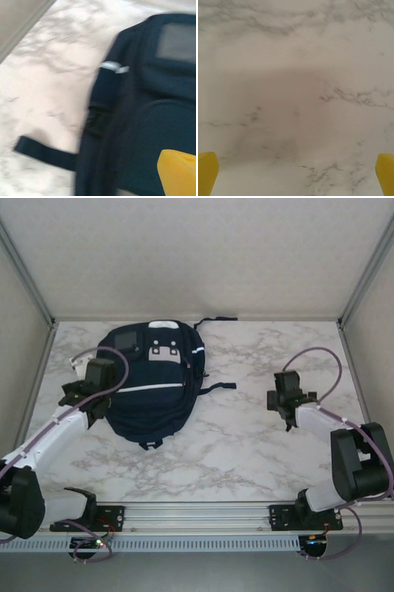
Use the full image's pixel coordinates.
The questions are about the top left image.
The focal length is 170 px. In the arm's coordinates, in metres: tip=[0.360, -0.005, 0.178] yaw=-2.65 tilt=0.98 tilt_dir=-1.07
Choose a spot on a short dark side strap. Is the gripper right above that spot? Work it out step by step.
Short dark side strap: pixel (44, 153)
Going straight down, the gripper lands at: (77, 177)
Error right in the picture: about -0.049 m
Error up in the picture: about 0.032 m
Picture right, in the arm's axes = (cos(yaw), sin(yaw)) = (cos(-2.65), sin(-2.65)) = (-0.882, -0.472)
Picture up, in the arm's axes = (-sin(yaw), cos(yaw)) = (0.472, -0.882)
Move = error right * picture right + error up * picture up = -0.049 * (-0.882, -0.472) + 0.032 * (0.472, -0.882) = (0.058, -0.005) m
Target = tip + move = (0.360, -0.005) + (0.058, -0.005) = (0.418, -0.010) m
Distance to move = sqrt(0.058^2 + (-0.005)^2) = 0.058 m
Lined up (within 0.02 m)? 0.058 >= 0.02, so no
